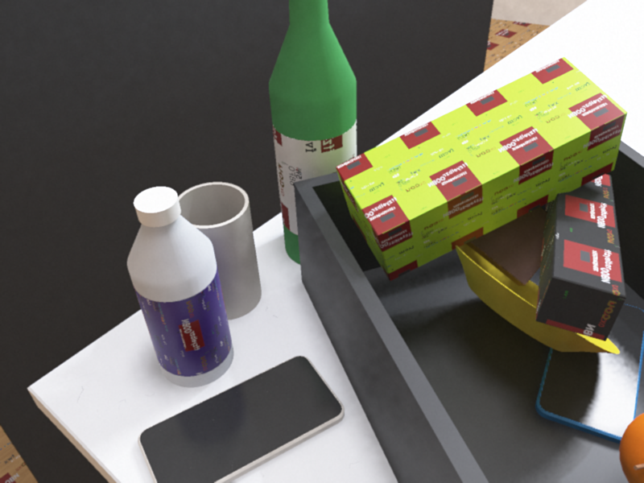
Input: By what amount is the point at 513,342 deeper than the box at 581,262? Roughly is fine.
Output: From the camera, the point at 513,342 is more distant than the box at 581,262 by 0.13 metres.
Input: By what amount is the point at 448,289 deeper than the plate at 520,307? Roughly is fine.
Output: From the camera, the point at 448,289 is more distant than the plate at 520,307 by 0.15 metres.
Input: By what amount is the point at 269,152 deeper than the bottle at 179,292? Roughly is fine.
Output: From the camera, the point at 269,152 is more distant than the bottle at 179,292 by 0.59 metres.
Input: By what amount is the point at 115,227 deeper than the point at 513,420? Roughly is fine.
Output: From the camera, the point at 115,227 is more distant than the point at 513,420 by 0.37 metres.
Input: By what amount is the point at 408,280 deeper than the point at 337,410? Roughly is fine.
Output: From the camera, the point at 408,280 is more distant than the point at 337,410 by 0.12 metres.
